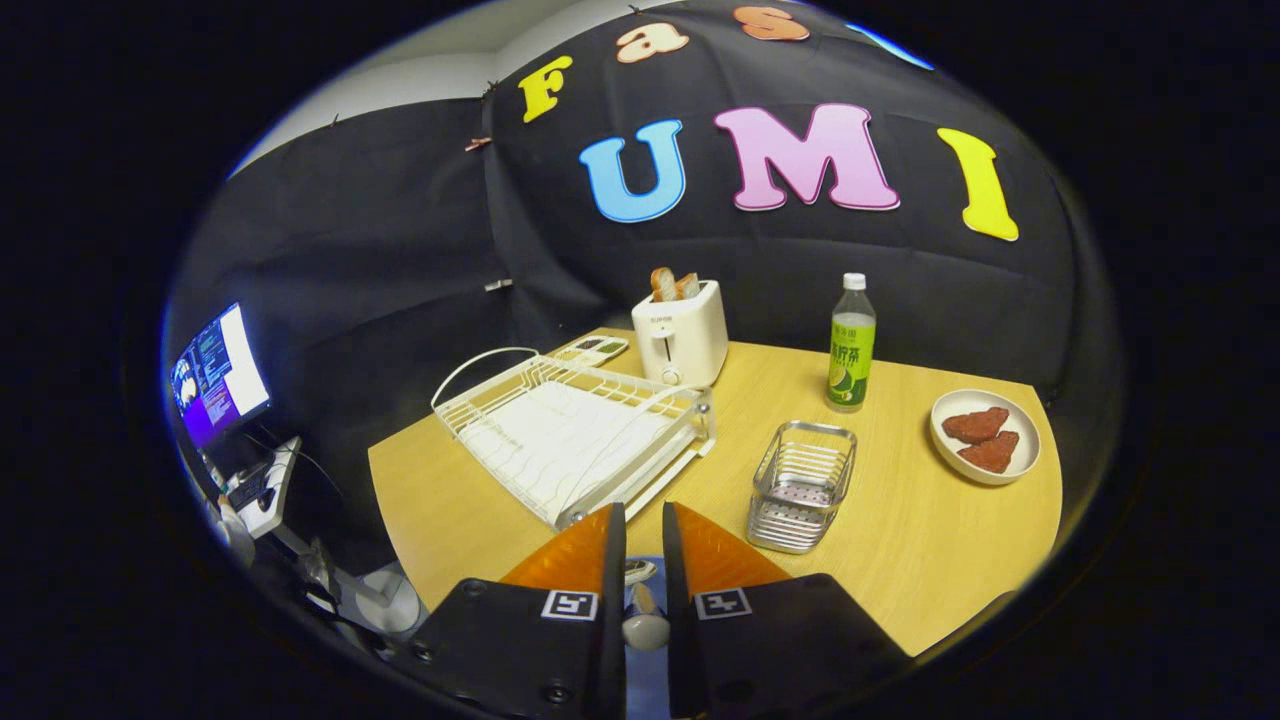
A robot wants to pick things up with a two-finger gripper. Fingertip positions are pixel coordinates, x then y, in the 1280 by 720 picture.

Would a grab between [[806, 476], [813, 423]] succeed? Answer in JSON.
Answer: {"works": true}

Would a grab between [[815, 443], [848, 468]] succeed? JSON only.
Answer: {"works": false, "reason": "too_narrow"}

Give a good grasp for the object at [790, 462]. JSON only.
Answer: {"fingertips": [[801, 434], [864, 478]]}

